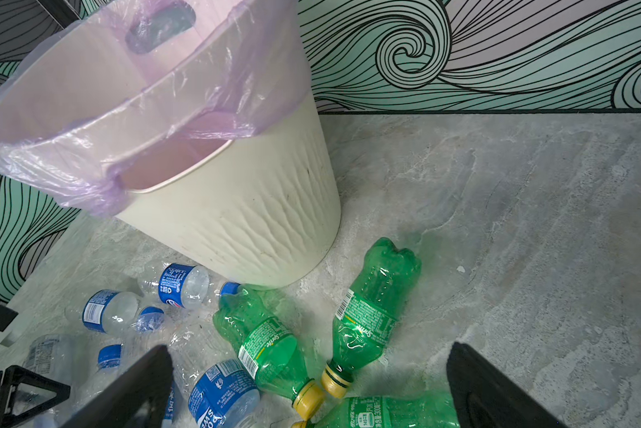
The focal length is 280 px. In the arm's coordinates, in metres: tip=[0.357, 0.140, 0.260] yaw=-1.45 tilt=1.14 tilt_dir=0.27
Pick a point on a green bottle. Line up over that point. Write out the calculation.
Green bottle: pixel (367, 314)
Where the gripper would land: (373, 402)
Gap right in the picture ≈ 0.005 m (measured parallel to the ground, though from here the point appears left of the landing spot)
Gap up in the picture ≈ 0.069 m
Picture right, in the arm's axes = (cos(yaw), sin(yaw)) = (cos(-1.45), sin(-1.45)) = (0.121, -0.993)
Picture up, in the arm's axes = (-sin(yaw), cos(yaw)) = (0.993, 0.121)
Move = gap right * picture right + gap up * picture up = 0.005 * (0.121, -0.993) + 0.069 * (0.993, 0.121) = (0.069, 0.003) m
Goal = tip + move = (0.357, 0.140) + (0.069, 0.003) = (0.426, 0.143) m
Distance to move = sqrt(0.069^2 + 0.003^2) = 0.069 m
Already lined up (within 0.02 m)? 0.069 >= 0.02, so no
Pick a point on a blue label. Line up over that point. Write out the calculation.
Blue label: pixel (224, 383)
Where the gripper would land: (373, 402)
Gap right in the picture ≈ -0.151 m
Gap up in the picture ≈ 0.018 m
Picture right, in the arm's axes = (cos(yaw), sin(yaw)) = (cos(-1.45), sin(-1.45)) = (0.121, -0.993)
Picture up, in the arm's axes = (-sin(yaw), cos(yaw)) = (0.993, 0.121)
Move = gap right * picture right + gap up * picture up = -0.151 * (0.121, -0.993) + 0.018 * (0.993, 0.121) = (0.000, 0.152) m
Goal = tip + move = (0.357, 0.140) + (0.000, 0.152) = (0.357, 0.292) m
Distance to move = sqrt(0.000^2 + 0.152^2) = 0.152 m
Already lined up (within 0.02 m)? 0.152 >= 0.02, so no
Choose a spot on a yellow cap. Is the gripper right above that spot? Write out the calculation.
Yellow cap: pixel (309, 400)
Where the gripper would land: (373, 402)
Gap right in the picture ≈ -0.062 m
Gap up in the picture ≈ 0.003 m
Picture right, in the arm's axes = (cos(yaw), sin(yaw)) = (cos(-1.45), sin(-1.45)) = (0.121, -0.993)
Picture up, in the arm's axes = (-sin(yaw), cos(yaw)) = (0.993, 0.121)
Move = gap right * picture right + gap up * picture up = -0.062 * (0.121, -0.993) + 0.003 * (0.993, 0.121) = (-0.005, 0.062) m
Goal = tip + move = (0.357, 0.140) + (-0.005, 0.062) = (0.352, 0.202) m
Distance to move = sqrt((-0.005)^2 + 0.062^2) = 0.062 m
Lined up (within 0.02 m)? 0.062 >= 0.02, so no
